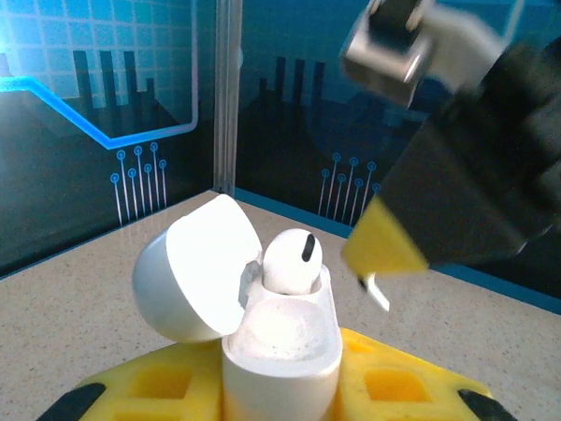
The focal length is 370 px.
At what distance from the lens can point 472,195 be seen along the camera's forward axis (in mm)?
136

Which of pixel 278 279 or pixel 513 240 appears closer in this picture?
pixel 278 279

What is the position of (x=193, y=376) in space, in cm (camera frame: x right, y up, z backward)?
(-1.5, -2.9, -6.3)

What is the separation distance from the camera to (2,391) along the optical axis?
352mm

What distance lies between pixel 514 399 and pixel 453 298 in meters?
0.17

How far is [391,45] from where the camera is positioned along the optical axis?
0.546ft

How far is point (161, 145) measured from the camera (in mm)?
715

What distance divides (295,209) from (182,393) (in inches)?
29.46

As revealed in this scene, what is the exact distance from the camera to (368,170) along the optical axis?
69.9cm

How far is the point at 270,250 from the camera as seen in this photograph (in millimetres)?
89

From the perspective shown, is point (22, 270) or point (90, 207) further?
point (90, 207)

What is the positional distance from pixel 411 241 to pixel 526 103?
0.202 feet

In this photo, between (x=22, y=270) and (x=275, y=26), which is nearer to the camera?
(x=22, y=270)

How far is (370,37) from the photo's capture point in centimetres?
16.9

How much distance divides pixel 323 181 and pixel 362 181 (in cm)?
8.5

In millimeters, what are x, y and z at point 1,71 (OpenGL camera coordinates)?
(-357, 178, -458)

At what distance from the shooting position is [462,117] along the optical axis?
0.14 metres
